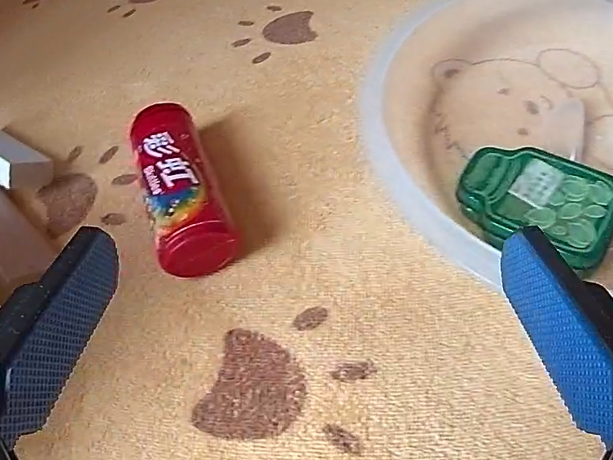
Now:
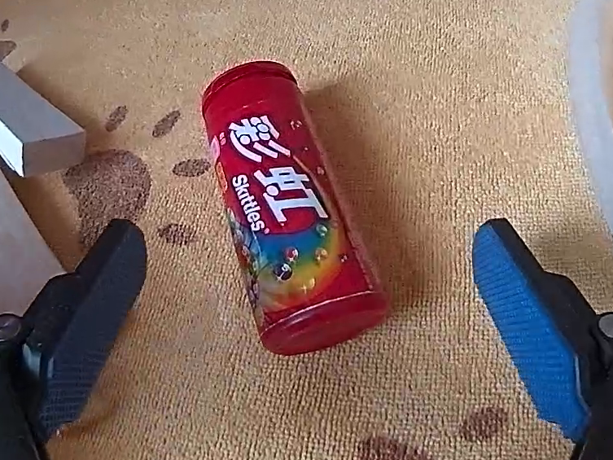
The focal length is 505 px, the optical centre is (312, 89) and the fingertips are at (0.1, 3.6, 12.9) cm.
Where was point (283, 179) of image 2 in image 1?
[173, 164]
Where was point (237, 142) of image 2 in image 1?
[147, 148]
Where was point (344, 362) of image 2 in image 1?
[217, 283]
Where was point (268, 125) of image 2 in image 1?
[167, 137]
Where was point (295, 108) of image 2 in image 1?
[186, 128]
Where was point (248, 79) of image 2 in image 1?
[156, 113]
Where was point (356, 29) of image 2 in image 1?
[240, 85]
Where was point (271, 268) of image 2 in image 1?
[162, 212]
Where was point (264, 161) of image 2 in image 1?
[163, 156]
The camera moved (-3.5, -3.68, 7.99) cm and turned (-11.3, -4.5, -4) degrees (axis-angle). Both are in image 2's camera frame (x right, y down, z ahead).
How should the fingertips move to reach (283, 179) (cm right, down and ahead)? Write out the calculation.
Match in image 1: (173, 164)
Lens distortion: small
With the camera's turn undone = (173, 164) rotated by (11.3, 4.5, 4) degrees = (215, 55)
Disparity in y = 55 - 179 = -124 px
Pixels from centre = 55 - 89 = -34 px
Depth = (focal length * move down - pixels from centre * move ahead) / disparity = (505 * (-3.68) - (-34) * 7.99) / (-124) = (-1858.4 - (-271.66)) / (-124) = -1586.74 / (-124) = 12.8 cm
Right of the camera = (x - centre x) * depth / focal length = (283 - 312) * 12.8 / 505 = -0.7 cm
Down from the camera = (y - centre y) * depth / focal length = (179 - 89) * 12.8 / 505 = 2.3 cm
Offset = (right, down, depth) - fingertips = (-0.7, 2.3, 12.8) - (0.1, 3.6, 12.9) = (-0.8, -1.3, -0.1) cm
Is that point where the fingertips would close? maybe
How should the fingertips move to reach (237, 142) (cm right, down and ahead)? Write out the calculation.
Match in image 1: (147, 148)
Lens distortion: small
With the camera's turn undone = (147, 148) rotated by (11.3, 4.5, 4) degrees = (190, 38)
Disparity in y = 38 - 142 = -104 px
Pixels from centre = 38 - 89 = -51 px
Depth = (focal length * move down - pixels from centre * move ahead) / disparity = (505 * (-3.68) - (-51) * 7.99) / (-104) = (-1858.4 - (-407.49)) / (-104) = -1450.91 / (-104) = 14.0 cm
Right of the camera = (x - centre x) * depth / focal length = (237 - 312) * 14.0 / 505 = -2.1 cm
Down from the camera = (y - centre y) * depth / focal length = (142 - 89) * 14.0 / 505 = 1.5 cm
Offset = (right, down, depth) - fingertips = (-2.1, 1.5, 14.0) - (0.1, 3.6, 12.9) = (-2.2, -2.1, 1.1) cm
Is that point where the fingertips would close? no
